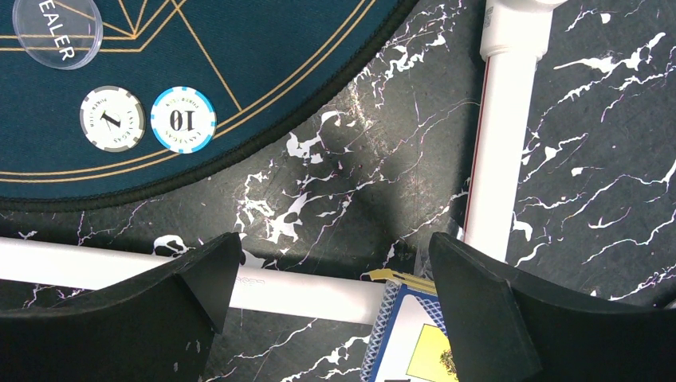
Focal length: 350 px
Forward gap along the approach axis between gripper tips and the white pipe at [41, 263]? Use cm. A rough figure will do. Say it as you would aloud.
Two centimetres
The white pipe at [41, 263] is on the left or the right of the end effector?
Left
